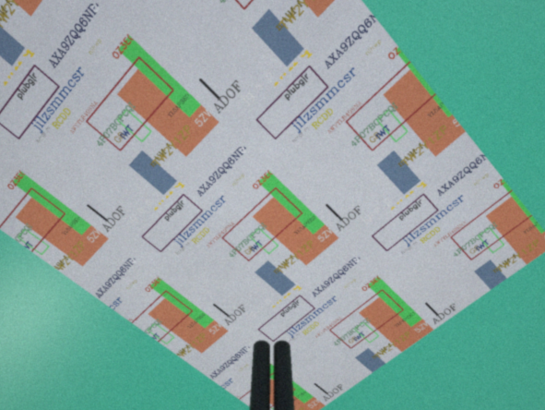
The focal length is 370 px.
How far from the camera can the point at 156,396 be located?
0.816ft

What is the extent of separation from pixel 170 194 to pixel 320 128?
8.5 centimetres

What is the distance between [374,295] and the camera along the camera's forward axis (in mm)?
223

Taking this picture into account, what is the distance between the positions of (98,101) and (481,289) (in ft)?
0.77

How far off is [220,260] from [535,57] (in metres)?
0.18

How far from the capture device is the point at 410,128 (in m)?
0.19

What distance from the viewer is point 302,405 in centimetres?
25.5

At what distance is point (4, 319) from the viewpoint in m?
0.22

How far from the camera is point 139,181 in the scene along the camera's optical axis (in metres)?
0.19

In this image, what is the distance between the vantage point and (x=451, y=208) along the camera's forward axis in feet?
0.67

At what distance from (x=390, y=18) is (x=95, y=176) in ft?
0.53

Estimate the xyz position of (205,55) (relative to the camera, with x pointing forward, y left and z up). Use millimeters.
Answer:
(171, 31, 69)

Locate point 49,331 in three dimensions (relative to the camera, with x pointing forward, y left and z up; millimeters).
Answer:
(227, 137, -77)

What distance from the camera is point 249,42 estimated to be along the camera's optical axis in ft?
0.56

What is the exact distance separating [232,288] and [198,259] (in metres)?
0.03

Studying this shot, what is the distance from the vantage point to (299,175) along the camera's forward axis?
19.4 cm

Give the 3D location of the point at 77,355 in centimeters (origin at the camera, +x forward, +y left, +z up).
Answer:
(23.4, 12.3, -9.4)
